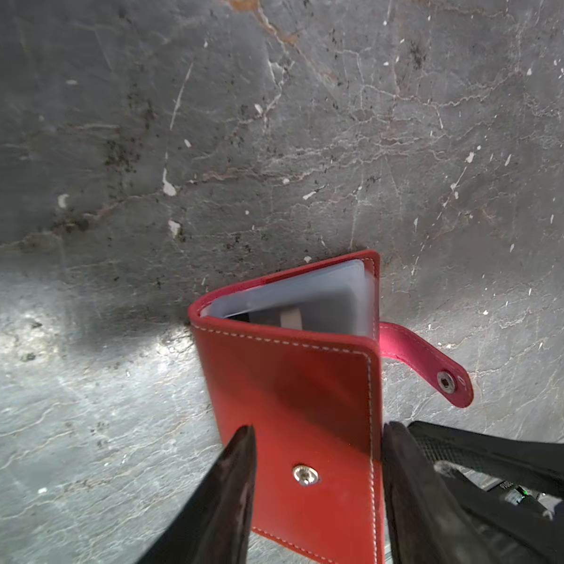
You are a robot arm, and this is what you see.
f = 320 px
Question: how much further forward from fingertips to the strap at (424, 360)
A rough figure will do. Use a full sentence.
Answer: The approach depth from the fingertips to the strap at (424, 360) is about 6 cm.

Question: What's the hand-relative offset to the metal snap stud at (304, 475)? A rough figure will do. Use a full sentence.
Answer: The end effector reaches the metal snap stud at (304, 475) with its fingertips after moving 0 cm left, 2 cm down and 1 cm forward.

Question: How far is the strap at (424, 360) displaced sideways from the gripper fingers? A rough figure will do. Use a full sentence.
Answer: The lateral shift required before the jaws line up with the strap at (424, 360) is 5 cm right.

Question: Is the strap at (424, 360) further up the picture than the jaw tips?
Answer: Yes.

